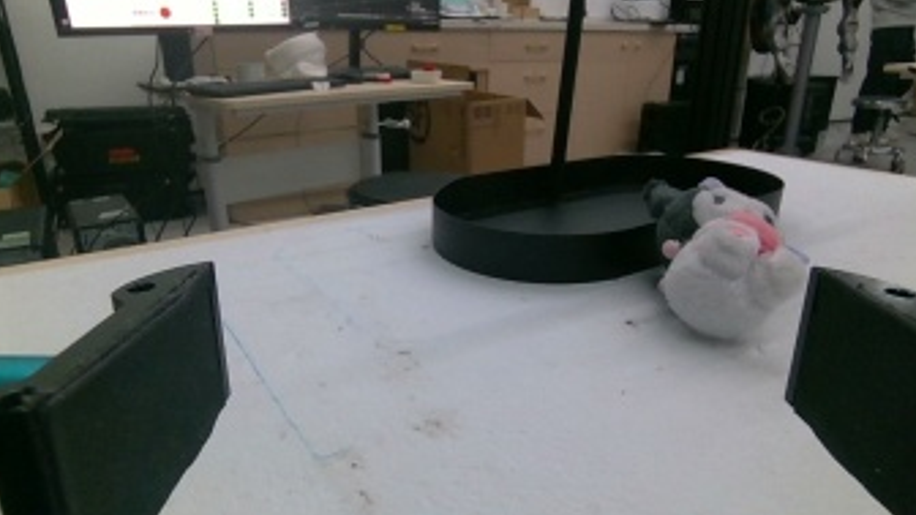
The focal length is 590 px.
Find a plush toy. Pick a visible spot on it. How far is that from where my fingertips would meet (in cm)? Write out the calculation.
Where the fingertips would meet: at (497, 295), depth ~ 11.4 cm
Plush toy: at (734, 273), depth ~ 25.2 cm
Forward = object depth - fingertip depth = 25.2 - 11.4 = 13.8 cm
Right of the fingertips ~ 11.3 cm
Down from the fingertips ~ 0.0 cm
Straight-line distance = sqrt(forward**2 + right**2 + down**2) = sqrt(13.8**2 + 11.3**2 + 0.0**2) = 17.8 cm
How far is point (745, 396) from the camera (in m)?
0.235
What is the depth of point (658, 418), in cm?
22.1
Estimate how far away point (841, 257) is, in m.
0.381
